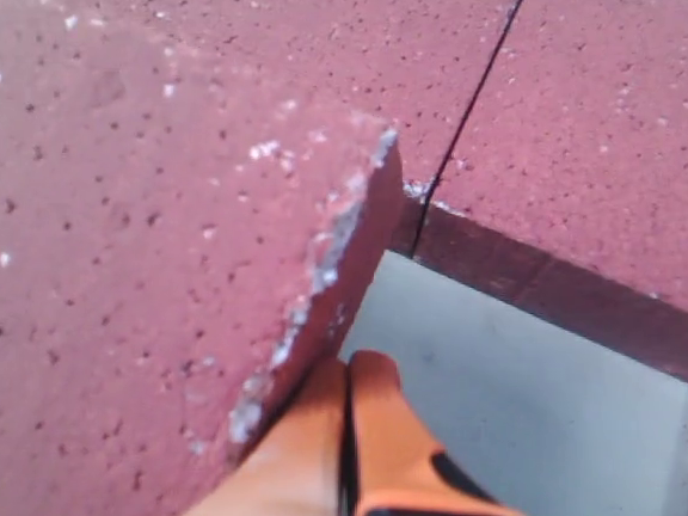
Let me know the depth of pixel (367, 373). I need it in centimeters. Roughly is fine. Write numbers in words.
ten centimetres

Let me know the depth of pixel (26, 296). I need it in centimeters. Roughly is fine. Write numbers in words.
ten centimetres

Let me know the depth of pixel (483, 32). I need it in centimeters. Roughly is fine. Write numbers in words.
nineteen centimetres

Let me know the depth of pixel (265, 514). I need it in centimeters. Roughly is fine. Write numbers in words.
seven centimetres

Let me know the depth of pixel (480, 13). I need it in centimeters. Roughly is fine. Write numbers in words.
nineteen centimetres

Let me know the depth of pixel (373, 373). I need it in centimeters. Roughly is fine. Write numbers in words.
ten centimetres

Is pixel (16, 78) at less than 5 centimetres from the camera? True or false?
false

How long would a straight line from pixel (480, 13) to pixel (16, 78) be? I need it in centimeters. Roughly is fine. Write numbers in words.
fourteen centimetres

